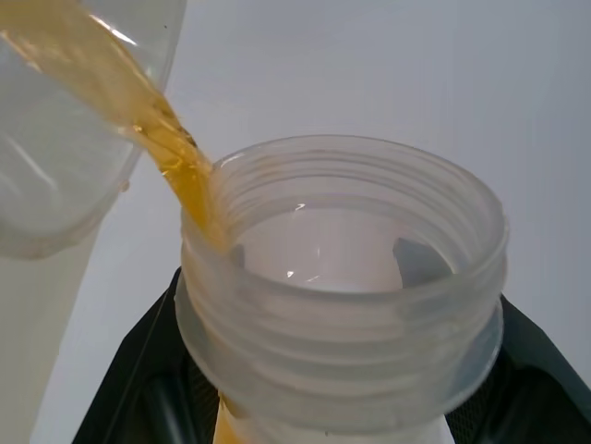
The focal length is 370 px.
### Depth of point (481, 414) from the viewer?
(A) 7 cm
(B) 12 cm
(A)

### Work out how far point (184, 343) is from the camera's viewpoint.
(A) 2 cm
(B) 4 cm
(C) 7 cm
(C)

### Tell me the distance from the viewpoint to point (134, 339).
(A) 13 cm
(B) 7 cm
(B)

